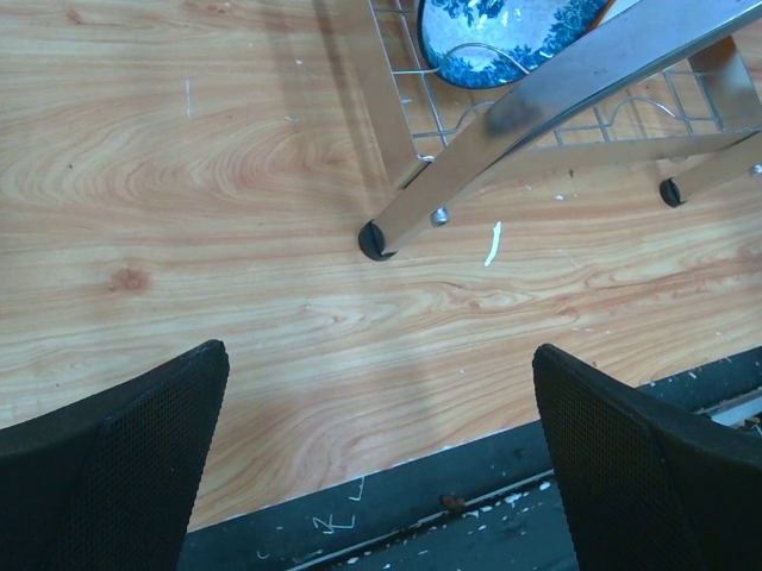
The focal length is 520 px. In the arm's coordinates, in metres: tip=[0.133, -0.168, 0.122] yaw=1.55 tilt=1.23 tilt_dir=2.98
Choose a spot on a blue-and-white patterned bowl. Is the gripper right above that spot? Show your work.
Blue-and-white patterned bowl: pixel (529, 29)
Spot straight below the gripper: (285, 398)
Gap right in the image ≈ 0.112 m
Gap up in the image ≈ 0.215 m
Image right, in the arm's axes = (cos(yaw), sin(yaw)) = (cos(1.55), sin(1.55)) = (0.021, 1.000)
Image up, in the arm's axes = (-sin(yaw), cos(yaw)) = (-1.000, 0.021)
Move = gap right · image right + gap up · image up = 0.112 · (0.021, 1.000) + 0.215 · (-1.000, 0.021) = (-0.213, 0.117) m
New position = tip + move = (0.133, -0.168) + (-0.213, 0.117) = (-0.080, -0.051) m
Distance to move = √((-0.213)² + 0.117²) = 0.243 m
Lined up (within 0.02 m)? 0.243 ≥ 0.02, so no
